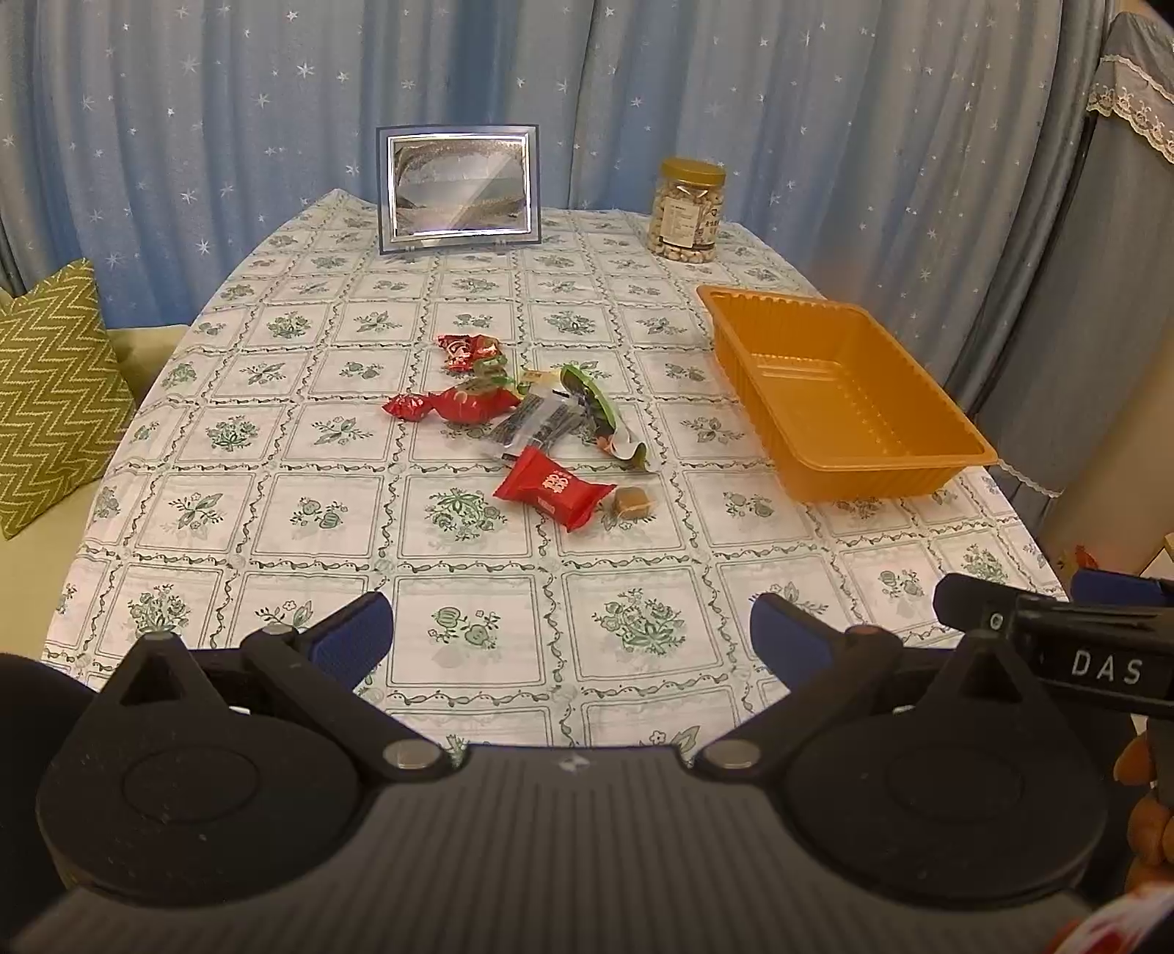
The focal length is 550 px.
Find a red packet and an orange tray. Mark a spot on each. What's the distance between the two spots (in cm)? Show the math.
Red packet: at (536, 481), depth ≈ 35.2 cm
Orange tray: at (850, 419), depth ≈ 48.9 cm
Gap in the image plane ≈ 30.1 cm
Depth gap = 48.9 - 35.2 = 13.7 cm
Distance = sqrt(gap in the image plane^2 + depth gap^2) = sqrt(30.1^2 + 13.7^2) = 33.1 cm
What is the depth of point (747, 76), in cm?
75.6
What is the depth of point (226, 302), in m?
0.537
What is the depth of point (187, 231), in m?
0.798
